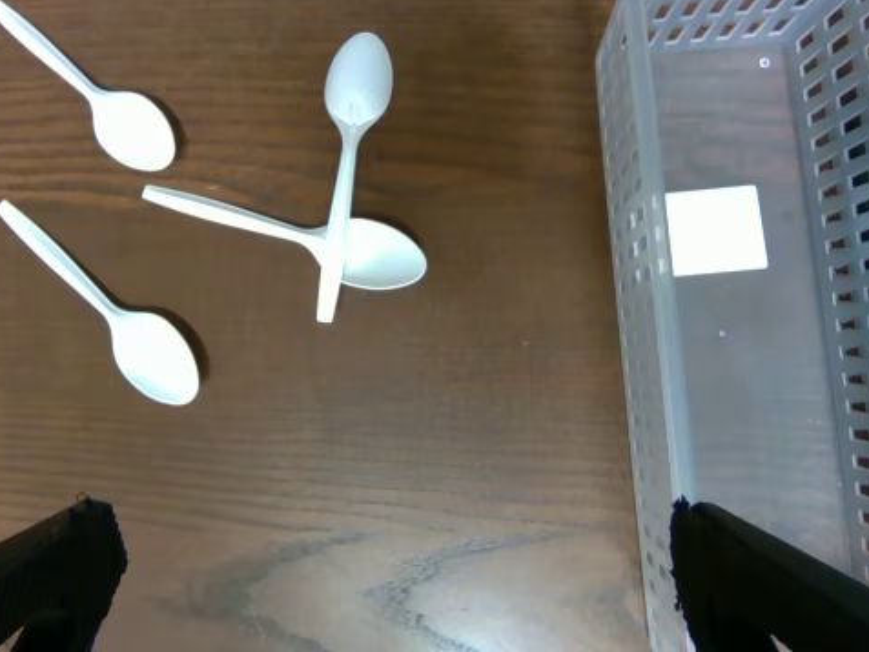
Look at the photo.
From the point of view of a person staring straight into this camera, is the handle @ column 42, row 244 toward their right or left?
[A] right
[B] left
A
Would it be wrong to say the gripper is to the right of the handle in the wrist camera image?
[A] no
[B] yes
A
